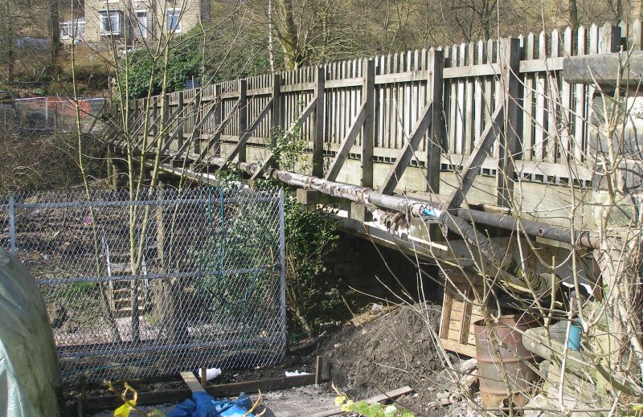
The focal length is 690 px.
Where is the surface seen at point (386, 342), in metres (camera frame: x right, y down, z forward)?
(0.78, 1.61, 8.27)

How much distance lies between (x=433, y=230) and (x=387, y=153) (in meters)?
1.90

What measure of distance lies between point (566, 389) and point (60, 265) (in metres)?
6.58

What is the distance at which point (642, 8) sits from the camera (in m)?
9.73

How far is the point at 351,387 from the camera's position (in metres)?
7.96

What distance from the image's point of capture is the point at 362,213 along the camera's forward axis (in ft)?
23.2

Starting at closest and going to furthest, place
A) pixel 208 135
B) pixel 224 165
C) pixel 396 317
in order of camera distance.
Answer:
pixel 396 317 < pixel 224 165 < pixel 208 135

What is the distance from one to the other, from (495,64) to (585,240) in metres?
2.35

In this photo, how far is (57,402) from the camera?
5742 millimetres

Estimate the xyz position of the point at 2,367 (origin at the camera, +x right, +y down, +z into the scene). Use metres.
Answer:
(-2.07, 1.03, 4.46)

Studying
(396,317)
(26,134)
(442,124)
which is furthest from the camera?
(26,134)

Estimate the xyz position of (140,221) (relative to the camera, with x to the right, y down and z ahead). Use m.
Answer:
(-2.66, 0.19, 10.10)

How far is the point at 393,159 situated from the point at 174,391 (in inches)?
143

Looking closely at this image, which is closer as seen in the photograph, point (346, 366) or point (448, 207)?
point (448, 207)

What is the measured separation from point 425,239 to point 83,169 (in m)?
5.08

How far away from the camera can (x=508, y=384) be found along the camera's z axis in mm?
2893

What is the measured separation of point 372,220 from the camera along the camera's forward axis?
7.34m

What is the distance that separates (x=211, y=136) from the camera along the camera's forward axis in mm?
11852

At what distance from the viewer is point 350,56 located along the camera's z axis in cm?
1766

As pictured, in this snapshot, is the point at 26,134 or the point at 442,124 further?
the point at 26,134

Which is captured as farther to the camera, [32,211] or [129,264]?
[32,211]

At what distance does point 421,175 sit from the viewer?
7.30 m

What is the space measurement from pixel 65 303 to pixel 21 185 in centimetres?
876
